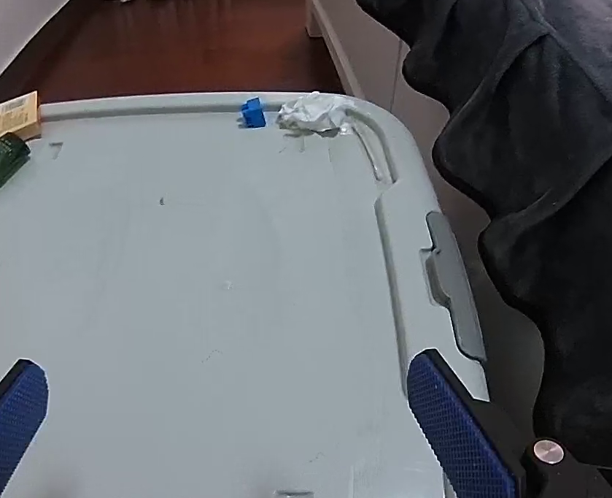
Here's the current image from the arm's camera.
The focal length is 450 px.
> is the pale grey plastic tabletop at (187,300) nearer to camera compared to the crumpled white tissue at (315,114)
yes
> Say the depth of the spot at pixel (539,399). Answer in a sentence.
The camera sees the spot at pixel (539,399) at a depth of 10.0 inches.
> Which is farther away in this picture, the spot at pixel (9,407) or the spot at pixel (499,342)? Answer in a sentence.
In terms of distance to the camera, between the spot at pixel (9,407) and the spot at pixel (499,342) the larger belongs to the spot at pixel (499,342).
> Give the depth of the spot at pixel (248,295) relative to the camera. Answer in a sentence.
Measured from the camera, the spot at pixel (248,295) is 11.0 inches away.
